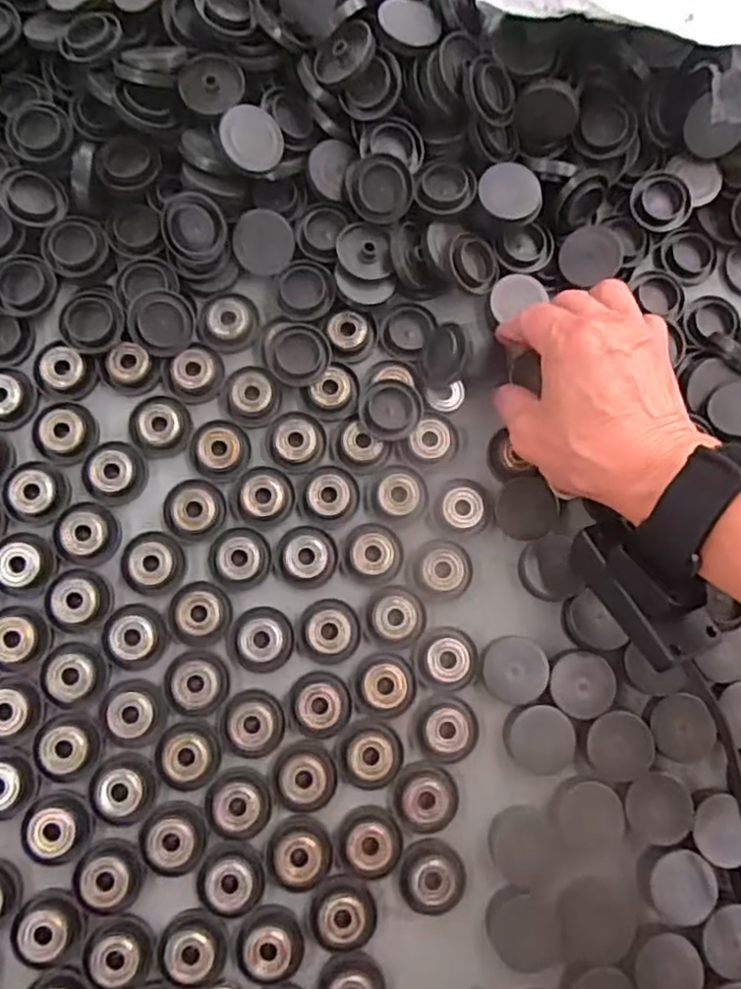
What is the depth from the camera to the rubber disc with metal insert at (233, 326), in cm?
36.5
